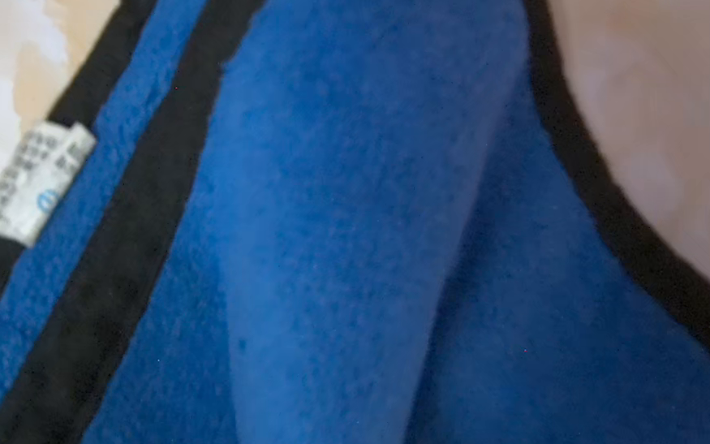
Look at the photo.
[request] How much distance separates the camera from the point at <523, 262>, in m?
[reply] ~0.111 metres.
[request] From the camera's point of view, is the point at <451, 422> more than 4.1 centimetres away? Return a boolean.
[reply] True
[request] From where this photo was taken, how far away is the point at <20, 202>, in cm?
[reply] ~10.0 centimetres.
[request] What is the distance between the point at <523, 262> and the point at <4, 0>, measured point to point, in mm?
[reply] ~124 millimetres.
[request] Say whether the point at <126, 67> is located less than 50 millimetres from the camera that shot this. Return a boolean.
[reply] False
